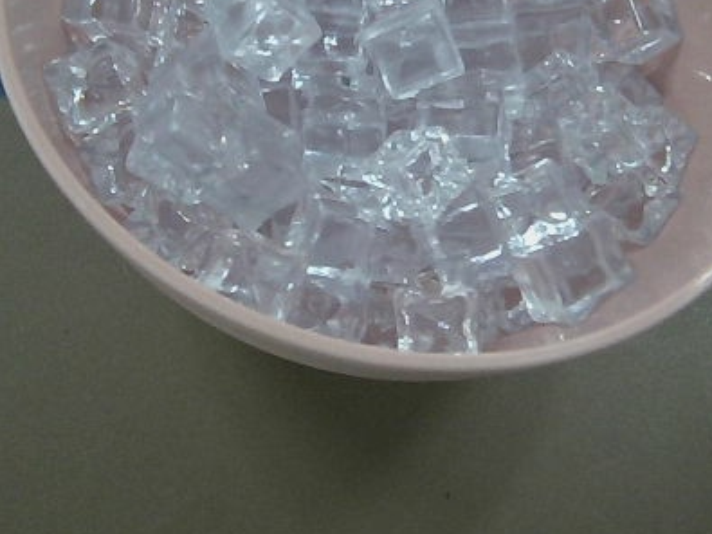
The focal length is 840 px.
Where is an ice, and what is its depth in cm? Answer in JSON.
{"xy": [415, 55], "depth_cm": 23.7}
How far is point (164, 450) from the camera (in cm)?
24.3
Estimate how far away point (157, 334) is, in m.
0.26
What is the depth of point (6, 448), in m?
0.24
